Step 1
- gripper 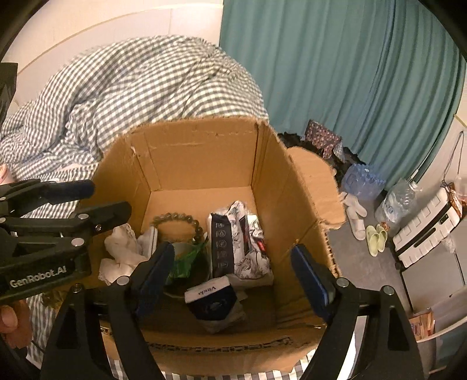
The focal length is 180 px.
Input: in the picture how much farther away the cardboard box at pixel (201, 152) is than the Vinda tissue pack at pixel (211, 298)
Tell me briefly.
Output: 13.0 cm farther.
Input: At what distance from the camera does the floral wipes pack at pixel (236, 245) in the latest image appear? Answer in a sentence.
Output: The camera is 23.2 cm from the floral wipes pack at pixel (236, 245) in the latest image.
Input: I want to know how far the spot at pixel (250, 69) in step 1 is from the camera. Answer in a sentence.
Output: It's 111.5 cm away.
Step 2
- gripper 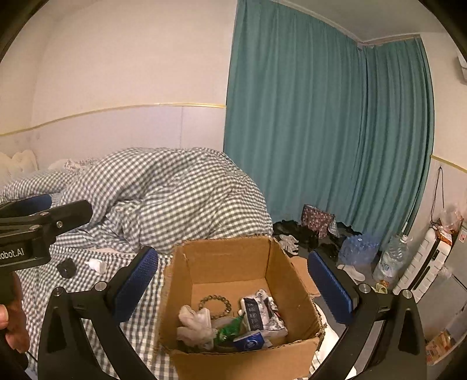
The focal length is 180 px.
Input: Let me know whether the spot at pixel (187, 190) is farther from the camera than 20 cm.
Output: Yes.
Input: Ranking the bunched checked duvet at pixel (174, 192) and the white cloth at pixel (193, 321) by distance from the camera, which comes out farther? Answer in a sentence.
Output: The bunched checked duvet is the farther one.
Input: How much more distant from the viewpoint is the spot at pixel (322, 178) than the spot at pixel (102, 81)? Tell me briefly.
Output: Estimated 84.4 cm.
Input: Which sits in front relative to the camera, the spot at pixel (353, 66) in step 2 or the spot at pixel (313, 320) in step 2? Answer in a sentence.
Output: It's the spot at pixel (313, 320) in step 2.
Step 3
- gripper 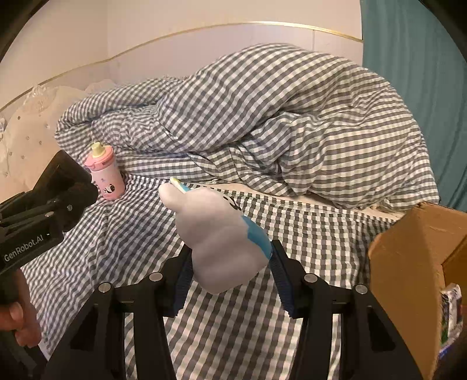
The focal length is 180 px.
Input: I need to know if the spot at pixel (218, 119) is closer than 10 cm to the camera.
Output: No.
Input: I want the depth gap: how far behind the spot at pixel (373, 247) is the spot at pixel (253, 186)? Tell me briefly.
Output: 21.1 cm.
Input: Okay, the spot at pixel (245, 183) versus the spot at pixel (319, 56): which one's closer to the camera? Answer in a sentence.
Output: The spot at pixel (319, 56) is nearer the lens.
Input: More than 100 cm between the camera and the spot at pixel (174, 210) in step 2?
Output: No.
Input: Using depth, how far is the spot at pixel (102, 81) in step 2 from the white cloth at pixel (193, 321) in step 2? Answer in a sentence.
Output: My estimate is 167.2 cm.
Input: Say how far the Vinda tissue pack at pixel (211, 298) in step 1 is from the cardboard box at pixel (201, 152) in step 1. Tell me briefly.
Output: Around 22.5 cm, point to point.
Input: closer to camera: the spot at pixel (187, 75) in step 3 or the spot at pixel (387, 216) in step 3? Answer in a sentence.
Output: The spot at pixel (387, 216) in step 3 is closer to the camera.
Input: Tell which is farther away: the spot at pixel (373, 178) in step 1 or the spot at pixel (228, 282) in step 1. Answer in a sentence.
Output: The spot at pixel (373, 178) in step 1 is more distant.
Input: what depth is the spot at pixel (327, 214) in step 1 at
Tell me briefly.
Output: Maybe 13.9 cm.
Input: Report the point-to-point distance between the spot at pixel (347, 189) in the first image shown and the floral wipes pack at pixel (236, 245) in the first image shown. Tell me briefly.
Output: Approximately 145.5 cm.
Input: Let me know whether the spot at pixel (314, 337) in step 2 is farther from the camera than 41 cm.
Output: No.
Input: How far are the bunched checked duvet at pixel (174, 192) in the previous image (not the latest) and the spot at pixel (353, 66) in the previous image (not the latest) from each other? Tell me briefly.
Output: Straight line: 228.7 cm.
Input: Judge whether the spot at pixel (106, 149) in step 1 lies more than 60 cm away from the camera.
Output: No.
